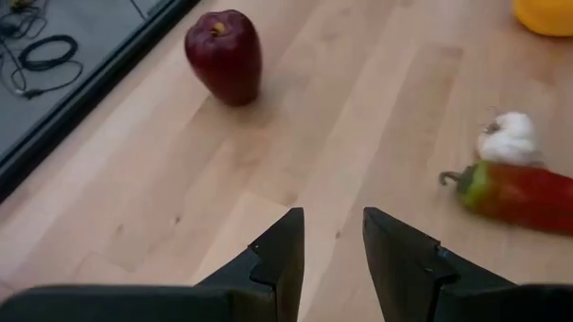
<question>which way sideways does the red apple need to go in the picture to line up with the gripper?</question>
<answer>right</answer>
<question>Would advancing the gripper 25 cm along its pointing direction leave the fingertips short of the point level with the red chili? Return a boolean.</question>
<answer>false</answer>
<question>To get the garlic over to the red apple, would it have to go right or left in the image?</question>
<answer>left</answer>
<question>Which way, left or right, should the red apple be dragged across the image to reach the red chili?</question>
<answer>right</answer>
<question>gripper needs to close in on the red apple — up or down in the frame?</question>
<answer>up</answer>
